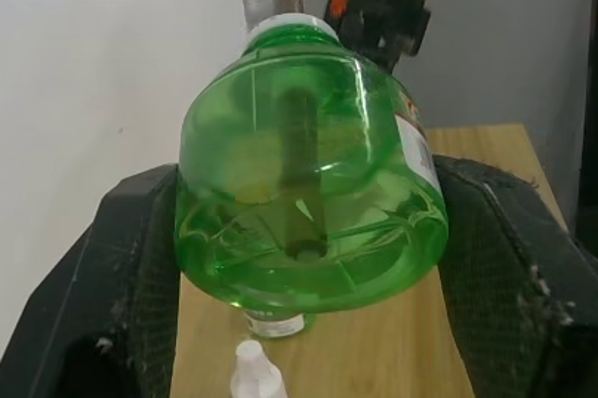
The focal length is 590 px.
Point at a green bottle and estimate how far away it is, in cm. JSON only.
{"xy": [310, 203], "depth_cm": 8.2}
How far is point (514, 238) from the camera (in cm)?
7.1
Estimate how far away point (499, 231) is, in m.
0.074
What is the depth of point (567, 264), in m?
0.066
